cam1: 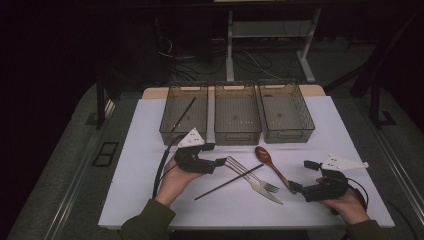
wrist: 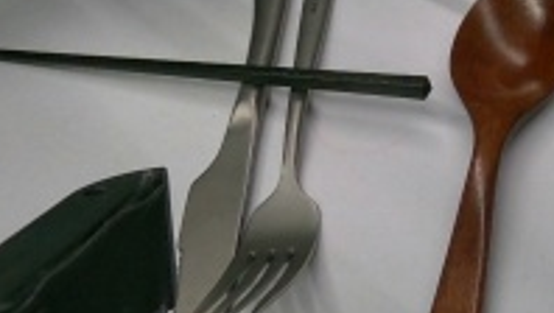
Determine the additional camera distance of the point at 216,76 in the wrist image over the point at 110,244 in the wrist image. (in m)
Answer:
The point at 216,76 in the wrist image is more remote from the camera than the point at 110,244 in the wrist image by 0.166 m.
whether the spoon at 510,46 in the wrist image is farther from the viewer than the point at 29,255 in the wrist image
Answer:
yes
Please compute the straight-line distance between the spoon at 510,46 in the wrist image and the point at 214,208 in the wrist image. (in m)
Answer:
The spoon at 510,46 in the wrist image and the point at 214,208 in the wrist image are 0.109 m apart.
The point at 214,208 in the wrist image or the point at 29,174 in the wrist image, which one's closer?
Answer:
Between the point at 214,208 in the wrist image and the point at 29,174 in the wrist image, the nearer to the camera turns out to be the point at 214,208 in the wrist image.
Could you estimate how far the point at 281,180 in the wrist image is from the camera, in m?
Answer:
The distance from the camera to the point at 281,180 in the wrist image is 0.200 m.
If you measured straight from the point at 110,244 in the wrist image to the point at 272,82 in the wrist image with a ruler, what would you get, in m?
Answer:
Taking depth into account, the point at 110,244 in the wrist image and the point at 272,82 in the wrist image are 0.155 m apart.
